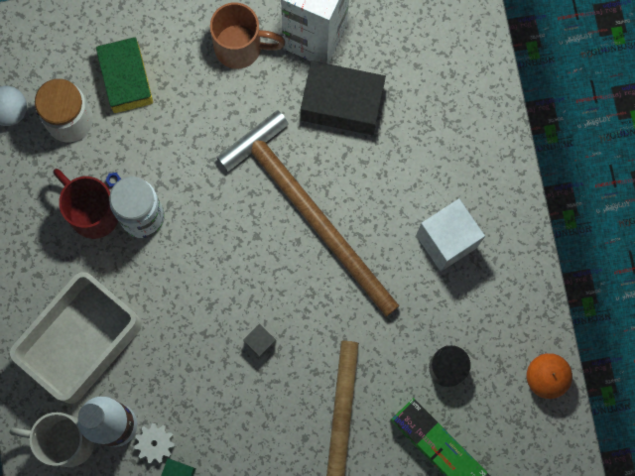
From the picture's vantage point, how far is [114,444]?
6.137ft

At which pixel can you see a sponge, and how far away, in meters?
(124, 74), 1.985 meters

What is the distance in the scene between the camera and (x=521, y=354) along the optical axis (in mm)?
1960

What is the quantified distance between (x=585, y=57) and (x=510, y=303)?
35.85 inches

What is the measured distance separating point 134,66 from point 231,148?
0.179 metres

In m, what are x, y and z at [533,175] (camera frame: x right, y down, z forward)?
(0.308, -0.090, 2.007)

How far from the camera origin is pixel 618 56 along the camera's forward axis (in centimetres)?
272.9

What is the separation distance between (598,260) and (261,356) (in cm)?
94.3

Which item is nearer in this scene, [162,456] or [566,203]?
[162,456]

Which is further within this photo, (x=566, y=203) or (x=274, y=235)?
(x=566, y=203)

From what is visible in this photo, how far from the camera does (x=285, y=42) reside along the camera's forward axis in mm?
1983

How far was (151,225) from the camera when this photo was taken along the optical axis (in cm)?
192.3

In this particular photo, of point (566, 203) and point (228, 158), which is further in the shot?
point (566, 203)

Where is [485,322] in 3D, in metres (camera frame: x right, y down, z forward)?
(0.235, 0.119, 1.968)

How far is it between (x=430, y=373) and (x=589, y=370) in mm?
758

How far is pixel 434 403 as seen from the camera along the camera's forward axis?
1.947 m

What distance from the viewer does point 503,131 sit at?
201.8cm

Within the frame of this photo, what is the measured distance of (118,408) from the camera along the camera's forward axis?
1.796 m
